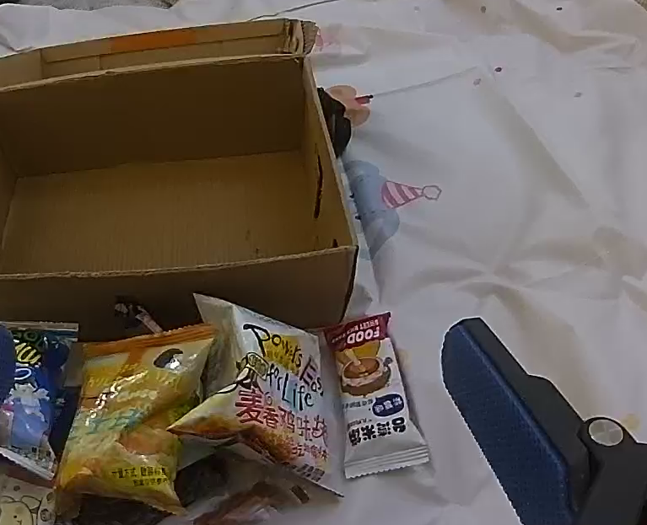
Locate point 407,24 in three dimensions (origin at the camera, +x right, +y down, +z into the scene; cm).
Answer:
(13.2, -33.5, 69.0)

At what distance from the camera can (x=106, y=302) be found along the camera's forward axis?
0.959 feet

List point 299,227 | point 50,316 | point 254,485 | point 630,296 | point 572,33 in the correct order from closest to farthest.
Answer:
point 254,485, point 50,316, point 630,296, point 299,227, point 572,33

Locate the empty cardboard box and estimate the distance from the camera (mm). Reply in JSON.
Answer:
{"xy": [132, 198], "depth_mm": 419}

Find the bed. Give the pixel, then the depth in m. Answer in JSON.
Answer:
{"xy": [588, 206], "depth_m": 0.375}

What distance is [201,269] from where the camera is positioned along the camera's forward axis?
0.272 meters

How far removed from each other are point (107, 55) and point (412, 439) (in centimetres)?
49.2

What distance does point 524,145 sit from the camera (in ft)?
1.463

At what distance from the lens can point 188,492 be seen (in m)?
0.257

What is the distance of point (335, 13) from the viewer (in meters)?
0.771

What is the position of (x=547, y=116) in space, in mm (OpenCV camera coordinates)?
(233, -137, 481)

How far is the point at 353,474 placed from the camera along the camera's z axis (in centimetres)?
26.5

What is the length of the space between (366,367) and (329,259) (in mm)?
70

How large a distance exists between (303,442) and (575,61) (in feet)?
1.955

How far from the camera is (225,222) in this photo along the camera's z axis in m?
0.411

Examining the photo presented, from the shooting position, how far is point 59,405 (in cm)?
25.6

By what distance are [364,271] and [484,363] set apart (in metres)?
0.287

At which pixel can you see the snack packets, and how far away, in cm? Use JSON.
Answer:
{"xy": [189, 425], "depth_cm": 22.4}

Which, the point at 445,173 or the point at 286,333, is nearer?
the point at 286,333
